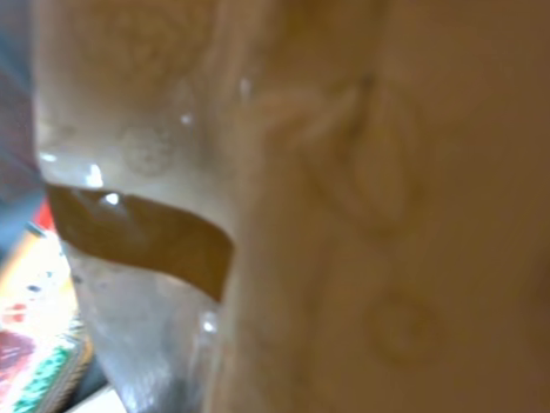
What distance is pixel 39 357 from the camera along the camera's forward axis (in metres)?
0.245

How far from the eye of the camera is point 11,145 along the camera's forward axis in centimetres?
21.5

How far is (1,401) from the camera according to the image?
236mm

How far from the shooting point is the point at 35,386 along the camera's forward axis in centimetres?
24.4

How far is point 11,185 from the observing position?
0.816ft

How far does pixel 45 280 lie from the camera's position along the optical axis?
25.0 cm

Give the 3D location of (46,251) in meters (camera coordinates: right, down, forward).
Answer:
(-0.155, 0.030, 0.254)

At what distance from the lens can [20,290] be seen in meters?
0.248

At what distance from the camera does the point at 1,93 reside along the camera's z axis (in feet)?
0.581

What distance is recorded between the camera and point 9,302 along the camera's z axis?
246 mm

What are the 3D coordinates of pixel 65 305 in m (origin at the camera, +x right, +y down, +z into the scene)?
(-0.141, 0.066, 0.252)
